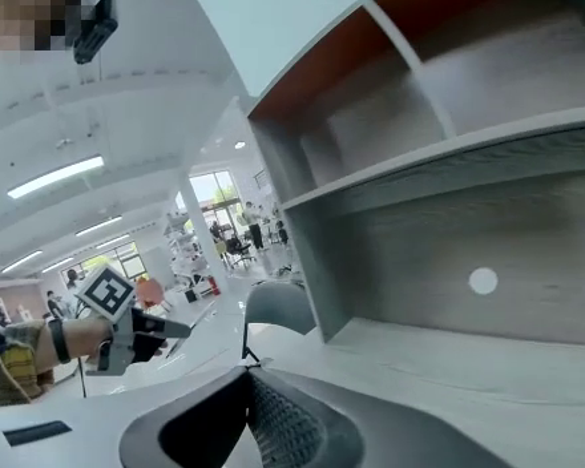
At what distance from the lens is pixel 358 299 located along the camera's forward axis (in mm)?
504

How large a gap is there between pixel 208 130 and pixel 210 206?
1.511 meters

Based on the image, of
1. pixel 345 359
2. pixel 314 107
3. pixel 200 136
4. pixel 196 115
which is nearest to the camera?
pixel 345 359

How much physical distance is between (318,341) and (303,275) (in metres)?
0.186

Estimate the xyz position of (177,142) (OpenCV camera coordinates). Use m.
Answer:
(-1.720, -1.497, 2.721)

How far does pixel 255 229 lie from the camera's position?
397.4 centimetres

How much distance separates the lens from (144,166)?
107.79 inches

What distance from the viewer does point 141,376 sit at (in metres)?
1.412

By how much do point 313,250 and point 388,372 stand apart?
28.9cm

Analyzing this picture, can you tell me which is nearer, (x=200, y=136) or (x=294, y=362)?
(x=294, y=362)

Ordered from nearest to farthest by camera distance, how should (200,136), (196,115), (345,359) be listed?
(345,359), (196,115), (200,136)

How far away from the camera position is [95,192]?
2.302 metres

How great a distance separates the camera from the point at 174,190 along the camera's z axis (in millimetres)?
3776

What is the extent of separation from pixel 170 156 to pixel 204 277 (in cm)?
230.7

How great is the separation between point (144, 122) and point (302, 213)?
268.9 centimetres

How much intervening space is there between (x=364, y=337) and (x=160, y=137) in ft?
10.641

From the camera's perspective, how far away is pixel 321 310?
1.448 feet

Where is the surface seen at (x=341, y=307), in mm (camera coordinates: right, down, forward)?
(129, 185, 496)

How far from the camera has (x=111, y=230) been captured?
327.8cm

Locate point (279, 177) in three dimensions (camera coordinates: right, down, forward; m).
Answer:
(-0.025, -0.120, 0.425)

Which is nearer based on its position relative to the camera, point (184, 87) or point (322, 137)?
point (322, 137)

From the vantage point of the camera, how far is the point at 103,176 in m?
2.276
